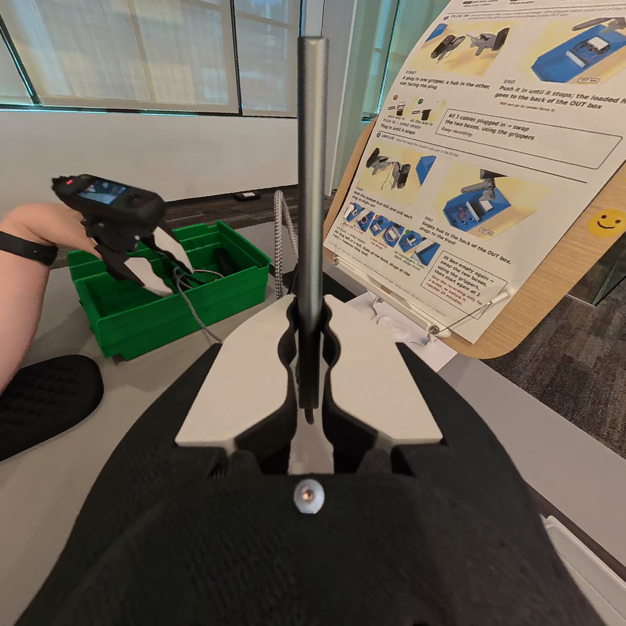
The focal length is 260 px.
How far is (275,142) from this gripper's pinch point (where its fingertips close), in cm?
345.5

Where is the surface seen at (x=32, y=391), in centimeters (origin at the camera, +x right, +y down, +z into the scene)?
(-37.4, 10.4, 35.0)

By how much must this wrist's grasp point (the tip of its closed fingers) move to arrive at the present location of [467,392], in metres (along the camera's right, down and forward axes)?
(0.260, 0.140, 0.295)

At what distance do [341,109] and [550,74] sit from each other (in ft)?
10.42

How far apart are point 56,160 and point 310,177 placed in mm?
2894

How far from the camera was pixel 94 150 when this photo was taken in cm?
207.0

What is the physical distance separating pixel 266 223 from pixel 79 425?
68.0cm

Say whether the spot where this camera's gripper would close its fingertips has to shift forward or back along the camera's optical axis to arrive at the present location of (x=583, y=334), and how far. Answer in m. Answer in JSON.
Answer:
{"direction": "forward", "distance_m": 1.591}

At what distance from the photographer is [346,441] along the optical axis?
2.83 inches

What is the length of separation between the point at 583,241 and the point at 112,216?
0.49m

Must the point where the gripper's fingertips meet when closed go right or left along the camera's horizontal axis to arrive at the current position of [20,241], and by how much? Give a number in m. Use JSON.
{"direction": "left", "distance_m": 0.364}

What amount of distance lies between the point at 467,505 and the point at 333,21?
12.310 ft

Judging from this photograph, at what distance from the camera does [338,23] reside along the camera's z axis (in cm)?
248.9

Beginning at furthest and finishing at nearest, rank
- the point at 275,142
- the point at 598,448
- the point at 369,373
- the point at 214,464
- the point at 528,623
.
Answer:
1. the point at 275,142
2. the point at 598,448
3. the point at 369,373
4. the point at 214,464
5. the point at 528,623

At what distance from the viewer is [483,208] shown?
30.6 centimetres

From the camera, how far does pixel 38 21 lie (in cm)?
164.5

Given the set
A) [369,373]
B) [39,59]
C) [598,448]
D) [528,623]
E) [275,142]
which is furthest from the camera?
[275,142]

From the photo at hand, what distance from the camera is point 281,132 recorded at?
296.1cm

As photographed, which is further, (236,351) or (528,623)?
(236,351)

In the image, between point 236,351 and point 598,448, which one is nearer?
point 236,351

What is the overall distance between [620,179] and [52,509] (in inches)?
25.31

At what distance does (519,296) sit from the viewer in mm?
291

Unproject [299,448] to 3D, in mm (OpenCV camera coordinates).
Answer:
(-18, 180, 348)

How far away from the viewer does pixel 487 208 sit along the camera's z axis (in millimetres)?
303

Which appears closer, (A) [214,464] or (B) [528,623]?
(B) [528,623]

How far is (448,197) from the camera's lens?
1.081ft

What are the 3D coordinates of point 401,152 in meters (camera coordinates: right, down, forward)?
(0.123, -0.223, 0.366)
